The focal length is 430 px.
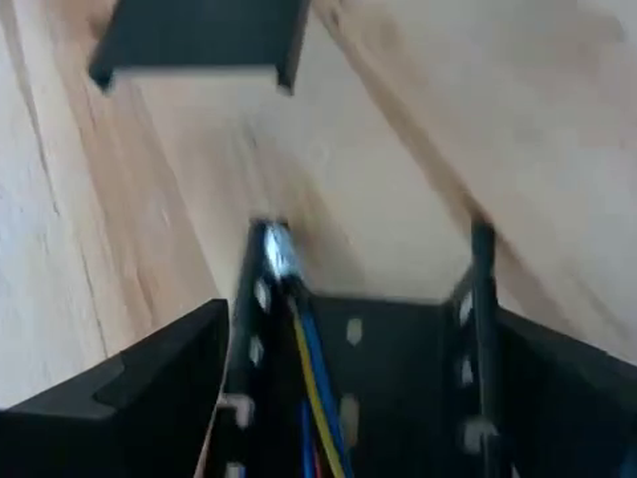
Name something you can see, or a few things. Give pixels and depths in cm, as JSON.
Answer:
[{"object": "short black slotted channel", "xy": [354, 359], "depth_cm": 12.1}]

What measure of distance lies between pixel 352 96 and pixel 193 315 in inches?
4.47

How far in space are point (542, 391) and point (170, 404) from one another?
6.4 centimetres

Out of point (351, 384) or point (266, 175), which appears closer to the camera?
point (351, 384)

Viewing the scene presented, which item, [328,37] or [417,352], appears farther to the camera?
[328,37]

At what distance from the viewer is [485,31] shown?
180 mm

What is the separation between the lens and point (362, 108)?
0.546 feet

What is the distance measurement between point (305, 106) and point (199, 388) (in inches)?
4.73

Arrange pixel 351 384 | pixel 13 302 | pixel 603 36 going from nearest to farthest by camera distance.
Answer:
pixel 351 384
pixel 13 302
pixel 603 36

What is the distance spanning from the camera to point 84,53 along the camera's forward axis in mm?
194

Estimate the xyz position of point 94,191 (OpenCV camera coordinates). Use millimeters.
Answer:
(-84, -18, 158)

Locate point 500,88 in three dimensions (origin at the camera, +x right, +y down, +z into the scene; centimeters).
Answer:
(7.0, -5.8, 16.6)

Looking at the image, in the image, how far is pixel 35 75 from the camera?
0.623ft

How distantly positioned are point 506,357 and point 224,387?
6.1 cm

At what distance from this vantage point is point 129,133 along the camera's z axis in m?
0.170

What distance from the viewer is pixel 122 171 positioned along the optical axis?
0.530ft

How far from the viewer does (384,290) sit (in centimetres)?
13.3

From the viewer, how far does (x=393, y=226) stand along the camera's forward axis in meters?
0.143
